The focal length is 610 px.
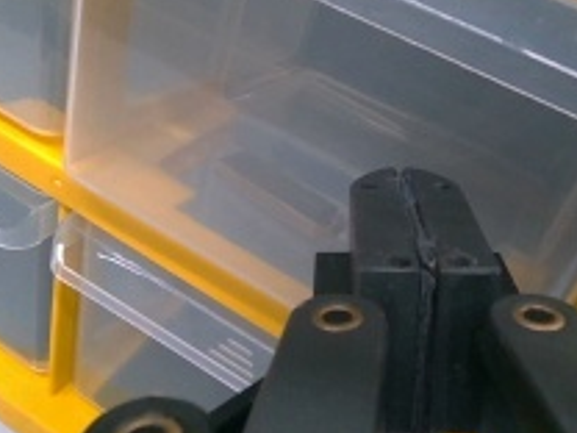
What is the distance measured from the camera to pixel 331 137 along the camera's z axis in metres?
0.10

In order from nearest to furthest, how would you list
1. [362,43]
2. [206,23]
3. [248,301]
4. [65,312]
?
[362,43], [206,23], [248,301], [65,312]

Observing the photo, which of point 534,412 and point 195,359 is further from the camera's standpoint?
point 195,359

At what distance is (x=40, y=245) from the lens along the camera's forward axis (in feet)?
0.58

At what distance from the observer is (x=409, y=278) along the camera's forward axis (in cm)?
8.1

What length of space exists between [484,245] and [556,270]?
0.037ft

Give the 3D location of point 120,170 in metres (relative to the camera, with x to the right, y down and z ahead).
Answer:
(-0.040, -0.011, 0.151)

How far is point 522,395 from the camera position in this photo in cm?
6.3

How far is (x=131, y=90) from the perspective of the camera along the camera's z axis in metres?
0.14

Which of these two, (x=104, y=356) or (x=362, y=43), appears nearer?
(x=362, y=43)

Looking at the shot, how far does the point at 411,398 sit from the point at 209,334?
76mm

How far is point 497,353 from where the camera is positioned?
70 millimetres

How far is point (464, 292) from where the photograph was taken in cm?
8.0

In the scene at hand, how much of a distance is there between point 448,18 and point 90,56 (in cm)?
8.5

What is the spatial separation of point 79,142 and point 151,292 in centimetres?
4.1

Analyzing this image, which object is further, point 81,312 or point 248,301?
point 81,312

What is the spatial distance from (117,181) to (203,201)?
0.03m

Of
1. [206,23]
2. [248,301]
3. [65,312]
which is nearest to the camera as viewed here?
[206,23]

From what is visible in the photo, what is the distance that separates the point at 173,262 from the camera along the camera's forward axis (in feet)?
0.49

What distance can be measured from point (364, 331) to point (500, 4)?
0.05 meters

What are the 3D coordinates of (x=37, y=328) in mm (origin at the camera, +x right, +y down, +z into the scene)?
(-79, 35, 202)

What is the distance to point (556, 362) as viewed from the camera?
0.209 feet

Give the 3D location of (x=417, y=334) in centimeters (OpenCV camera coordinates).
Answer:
(1.8, 1.6, 8.3)
